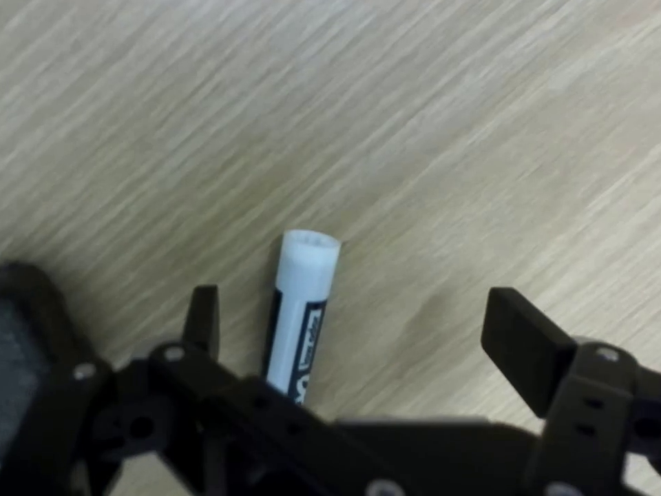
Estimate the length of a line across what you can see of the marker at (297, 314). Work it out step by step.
Physical size ≈ 1.6 cm
Edge pixels: (272, 309), (322, 320)
Apparent size = √((322 - 272)² + (320 - 309)²) = 51 px
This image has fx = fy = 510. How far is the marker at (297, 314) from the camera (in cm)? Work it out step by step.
Distance = focal length · physical size / apparent size = 510 · 1.6 / 51 = 16.0 cm
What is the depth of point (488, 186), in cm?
17.4
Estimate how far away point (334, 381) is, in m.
0.19
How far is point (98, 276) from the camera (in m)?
0.16
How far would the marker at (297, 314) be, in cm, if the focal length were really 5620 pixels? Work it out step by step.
Distance = focal length · physical size / apparent size = 5620 · 1.6 / 51 = 176.3 cm
